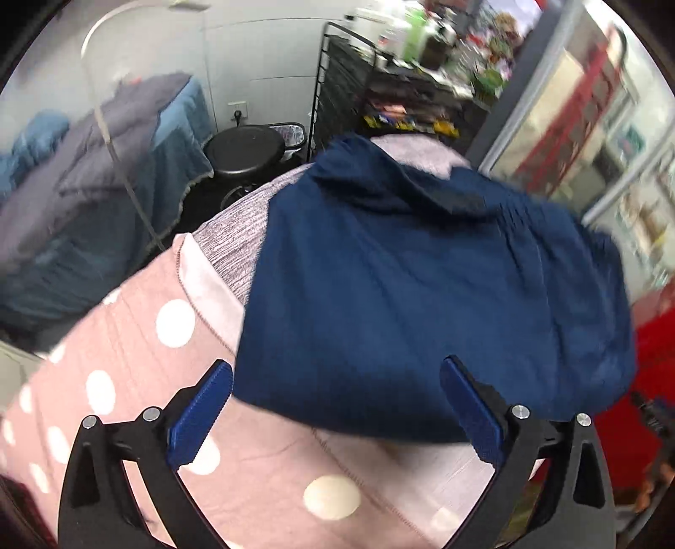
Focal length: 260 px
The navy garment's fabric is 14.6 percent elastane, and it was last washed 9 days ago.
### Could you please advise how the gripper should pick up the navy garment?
Pinch a fabric edge and lift gently.

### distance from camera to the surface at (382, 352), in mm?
around 173 mm

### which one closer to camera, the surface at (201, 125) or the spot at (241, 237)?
the spot at (241, 237)

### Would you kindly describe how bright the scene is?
The scene is well lit, with the bed and the area around it clearly visible.

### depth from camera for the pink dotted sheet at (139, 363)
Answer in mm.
around 285 mm

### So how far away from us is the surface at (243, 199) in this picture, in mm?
around 405 mm

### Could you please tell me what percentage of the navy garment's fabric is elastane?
The navy garment's fabric is 14.6 percent elastane.

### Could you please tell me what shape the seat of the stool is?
The seat of the stool is round.

